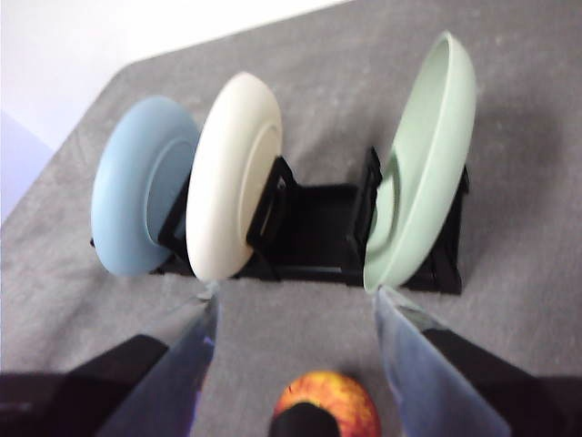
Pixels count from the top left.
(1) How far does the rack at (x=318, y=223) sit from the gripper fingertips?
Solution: roughly 31.7cm
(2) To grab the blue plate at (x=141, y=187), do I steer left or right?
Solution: Left, that's it.
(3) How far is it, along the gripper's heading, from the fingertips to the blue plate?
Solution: Close to 25.7cm.
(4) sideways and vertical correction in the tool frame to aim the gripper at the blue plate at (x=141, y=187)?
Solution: It's 14.7cm left and 4.1cm down.
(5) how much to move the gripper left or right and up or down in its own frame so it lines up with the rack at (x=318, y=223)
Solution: It's 2.3cm right and 9.7cm down.
